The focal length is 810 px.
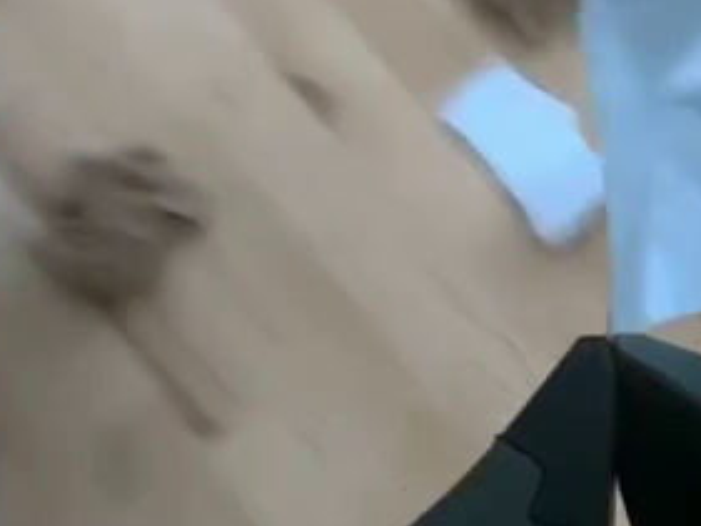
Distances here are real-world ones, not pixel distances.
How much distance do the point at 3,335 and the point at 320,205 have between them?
0.146 meters

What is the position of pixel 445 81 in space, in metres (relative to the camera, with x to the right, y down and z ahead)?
(0.050, -0.096, 0.423)

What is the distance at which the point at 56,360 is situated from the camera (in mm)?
386

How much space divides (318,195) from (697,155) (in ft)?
0.949

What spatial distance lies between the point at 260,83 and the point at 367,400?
17.0cm

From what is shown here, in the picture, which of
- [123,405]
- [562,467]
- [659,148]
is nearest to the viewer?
[562,467]

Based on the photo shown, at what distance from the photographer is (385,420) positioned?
37.1cm

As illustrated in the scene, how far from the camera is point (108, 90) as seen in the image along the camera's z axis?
1.396 ft

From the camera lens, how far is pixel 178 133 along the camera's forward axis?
1.370ft

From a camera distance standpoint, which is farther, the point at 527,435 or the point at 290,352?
the point at 290,352

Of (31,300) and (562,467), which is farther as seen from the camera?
(31,300)

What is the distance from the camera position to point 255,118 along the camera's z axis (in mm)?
419

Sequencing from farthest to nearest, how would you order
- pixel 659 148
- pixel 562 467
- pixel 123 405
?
pixel 123 405 > pixel 659 148 > pixel 562 467

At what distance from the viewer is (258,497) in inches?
14.33

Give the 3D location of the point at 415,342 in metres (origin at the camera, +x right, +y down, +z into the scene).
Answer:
(0.031, 0.037, 0.381)

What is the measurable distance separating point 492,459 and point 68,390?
33.9 centimetres

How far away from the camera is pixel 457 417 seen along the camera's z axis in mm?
370

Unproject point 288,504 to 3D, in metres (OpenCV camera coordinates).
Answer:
(-0.024, 0.103, 0.362)

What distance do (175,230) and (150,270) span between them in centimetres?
2.1

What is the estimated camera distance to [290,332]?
0.385 m

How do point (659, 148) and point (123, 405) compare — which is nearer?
point (659, 148)

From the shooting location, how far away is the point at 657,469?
0.067 meters

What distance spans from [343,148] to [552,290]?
12.6cm
